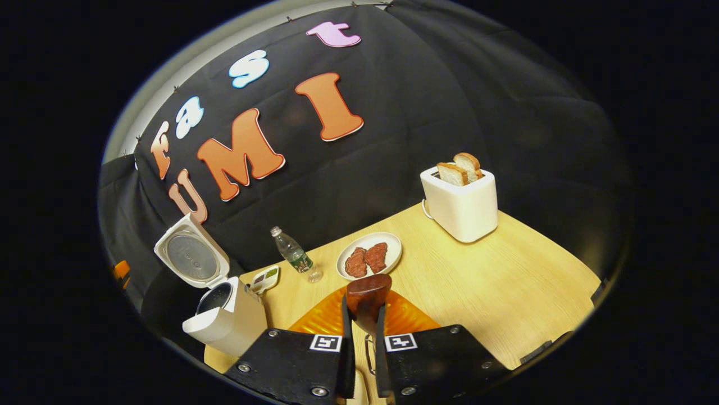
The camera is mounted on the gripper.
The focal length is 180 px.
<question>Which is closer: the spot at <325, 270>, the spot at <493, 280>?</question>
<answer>spot at <493, 280></answer>
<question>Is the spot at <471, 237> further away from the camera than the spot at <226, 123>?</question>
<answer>No</answer>
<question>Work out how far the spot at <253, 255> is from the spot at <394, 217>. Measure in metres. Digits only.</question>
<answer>0.706</answer>
